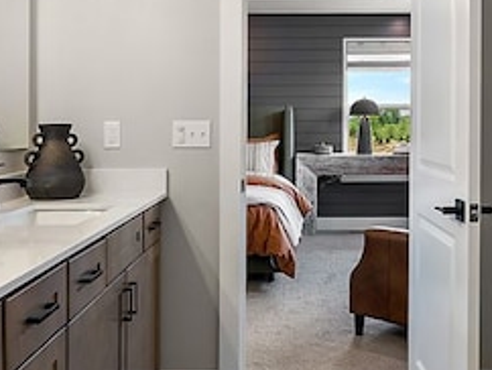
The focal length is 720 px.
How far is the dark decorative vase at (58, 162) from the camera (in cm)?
277.1
